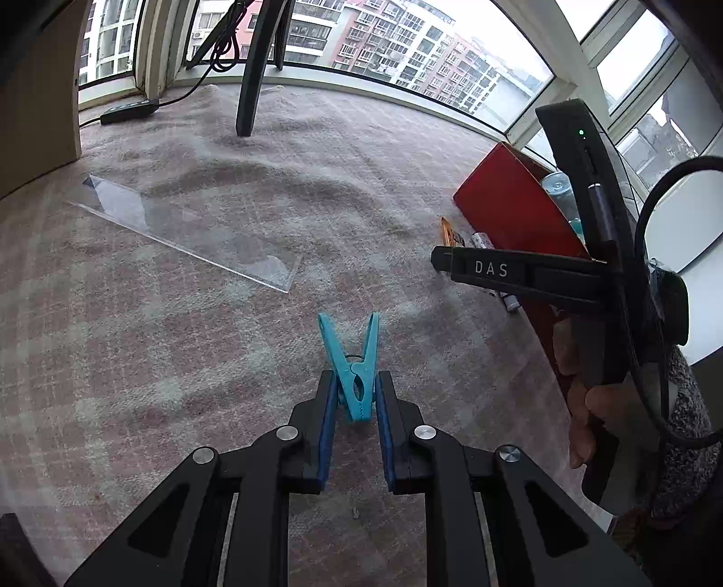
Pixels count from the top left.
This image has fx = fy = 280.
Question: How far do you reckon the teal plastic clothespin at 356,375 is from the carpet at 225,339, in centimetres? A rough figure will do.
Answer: 6

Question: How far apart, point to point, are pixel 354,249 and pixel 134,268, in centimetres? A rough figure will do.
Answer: 14

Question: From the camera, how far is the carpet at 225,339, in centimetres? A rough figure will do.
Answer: 12

